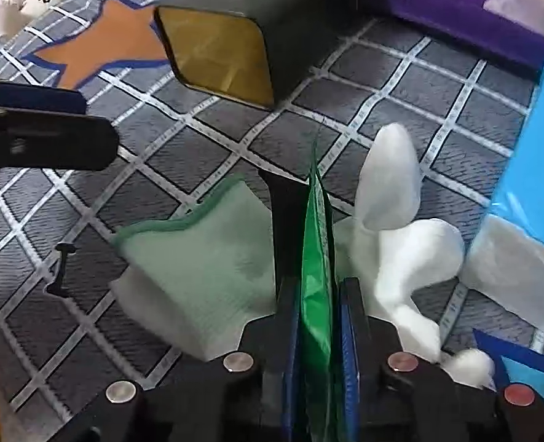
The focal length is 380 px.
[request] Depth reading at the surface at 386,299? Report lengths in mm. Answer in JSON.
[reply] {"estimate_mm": 115}
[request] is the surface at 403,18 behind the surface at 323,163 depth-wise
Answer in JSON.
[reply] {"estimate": true}
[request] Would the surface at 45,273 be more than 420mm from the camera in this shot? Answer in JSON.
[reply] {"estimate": false}
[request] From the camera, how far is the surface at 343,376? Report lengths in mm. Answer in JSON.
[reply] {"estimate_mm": 79}
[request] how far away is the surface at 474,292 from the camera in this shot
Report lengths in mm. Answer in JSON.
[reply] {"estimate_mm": 139}
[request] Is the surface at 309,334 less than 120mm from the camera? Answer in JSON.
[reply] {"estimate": true}
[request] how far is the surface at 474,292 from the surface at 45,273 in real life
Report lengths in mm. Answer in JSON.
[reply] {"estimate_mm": 206}
